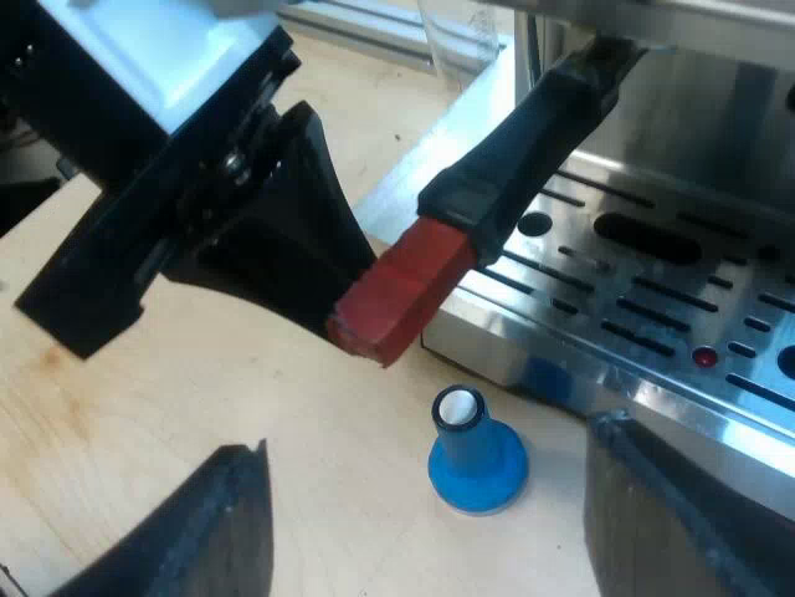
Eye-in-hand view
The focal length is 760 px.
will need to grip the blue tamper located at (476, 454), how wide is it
0.048 m
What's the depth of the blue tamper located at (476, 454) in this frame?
0.354 m
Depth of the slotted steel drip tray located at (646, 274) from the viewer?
0.378 m
